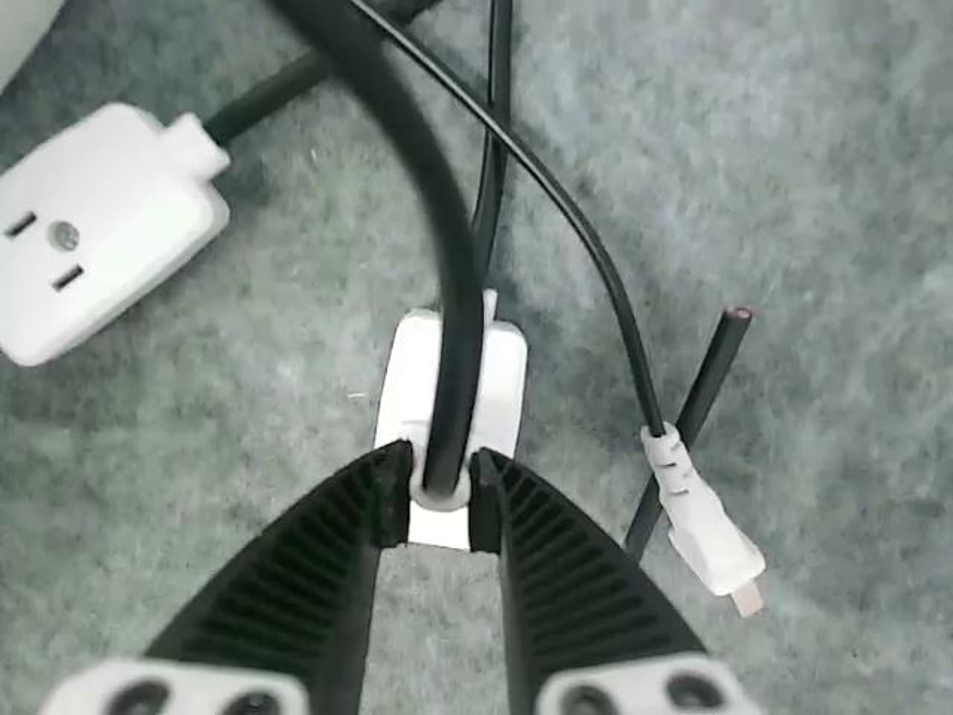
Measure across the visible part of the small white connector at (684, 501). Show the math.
True span ≈ 3.6 cm
Endpoints: (642, 440), (743, 587)
Apparent span = sqrt((743 - 642)^2 + (587 - 440)^2) = 178 px
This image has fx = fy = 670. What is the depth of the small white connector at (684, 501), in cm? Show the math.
Depth = focal length * true span / apparent span = 670 * 3.6 / 178 = 13.6 cm
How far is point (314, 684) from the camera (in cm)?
7.8
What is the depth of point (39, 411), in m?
0.146
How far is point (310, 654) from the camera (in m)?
0.081
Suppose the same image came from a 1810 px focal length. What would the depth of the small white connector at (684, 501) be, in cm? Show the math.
Depth = focal length * true span / apparent span = 1810 * 3.6 / 178 = 36.6 cm
